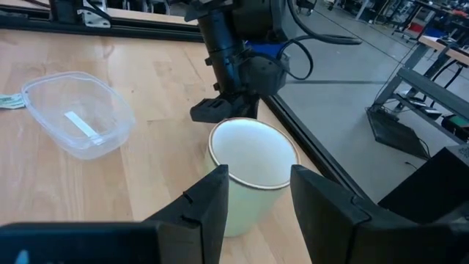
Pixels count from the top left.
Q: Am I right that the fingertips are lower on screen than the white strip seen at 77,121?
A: yes
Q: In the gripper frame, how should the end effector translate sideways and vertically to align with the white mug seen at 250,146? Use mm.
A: 4 millimetres to the right, then 42 millimetres down
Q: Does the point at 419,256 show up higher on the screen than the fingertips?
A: no
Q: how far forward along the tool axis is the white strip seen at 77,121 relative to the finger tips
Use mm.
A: 233 millimetres
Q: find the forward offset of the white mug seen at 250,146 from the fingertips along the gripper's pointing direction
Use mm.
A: 128 millimetres
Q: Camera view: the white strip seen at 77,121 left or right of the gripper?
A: left
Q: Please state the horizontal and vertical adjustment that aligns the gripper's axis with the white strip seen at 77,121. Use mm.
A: 244 millimetres to the left, then 49 millimetres down
